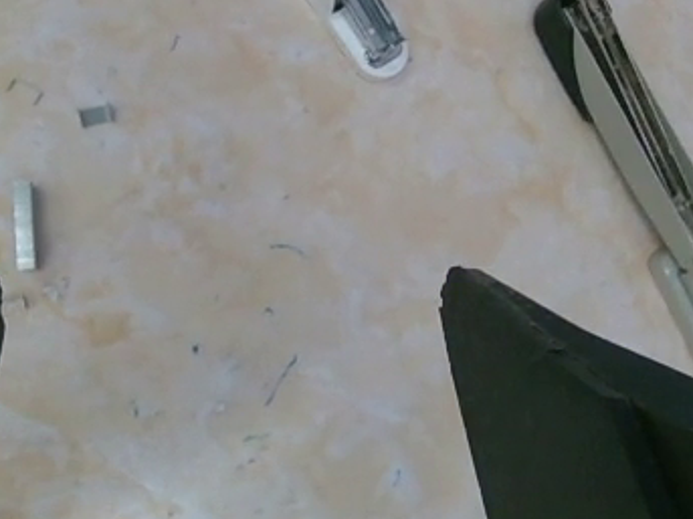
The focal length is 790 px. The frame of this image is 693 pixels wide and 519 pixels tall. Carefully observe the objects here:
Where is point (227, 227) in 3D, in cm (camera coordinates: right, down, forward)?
(-5.2, -1.4, 33.8)

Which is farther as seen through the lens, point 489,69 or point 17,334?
point 489,69

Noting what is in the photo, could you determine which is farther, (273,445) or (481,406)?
(273,445)

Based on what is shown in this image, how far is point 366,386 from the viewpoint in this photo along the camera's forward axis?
354 millimetres

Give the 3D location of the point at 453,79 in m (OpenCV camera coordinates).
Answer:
(0.050, -0.086, 0.379)

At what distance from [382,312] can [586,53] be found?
0.153 metres

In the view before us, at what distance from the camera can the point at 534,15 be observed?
1.299 ft

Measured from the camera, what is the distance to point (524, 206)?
386mm

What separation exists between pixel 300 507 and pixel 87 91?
0.644ft

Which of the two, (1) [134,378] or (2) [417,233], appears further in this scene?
(2) [417,233]

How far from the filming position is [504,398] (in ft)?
0.410

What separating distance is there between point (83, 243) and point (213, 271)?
5.5 centimetres

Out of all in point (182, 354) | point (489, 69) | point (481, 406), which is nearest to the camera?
point (481, 406)

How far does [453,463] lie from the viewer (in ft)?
1.199

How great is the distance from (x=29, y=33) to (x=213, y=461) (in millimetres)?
195

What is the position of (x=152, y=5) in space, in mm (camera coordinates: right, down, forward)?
(-85, -112, 333)

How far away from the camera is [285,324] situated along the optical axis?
0.344m

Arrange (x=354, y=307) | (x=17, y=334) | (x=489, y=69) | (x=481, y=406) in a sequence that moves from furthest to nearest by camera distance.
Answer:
1. (x=489, y=69)
2. (x=354, y=307)
3. (x=17, y=334)
4. (x=481, y=406)

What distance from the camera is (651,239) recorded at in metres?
0.408

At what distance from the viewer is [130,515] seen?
318 millimetres

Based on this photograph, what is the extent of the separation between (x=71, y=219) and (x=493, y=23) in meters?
0.222

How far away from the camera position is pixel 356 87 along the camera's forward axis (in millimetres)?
362

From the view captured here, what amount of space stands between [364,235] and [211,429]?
0.350 ft
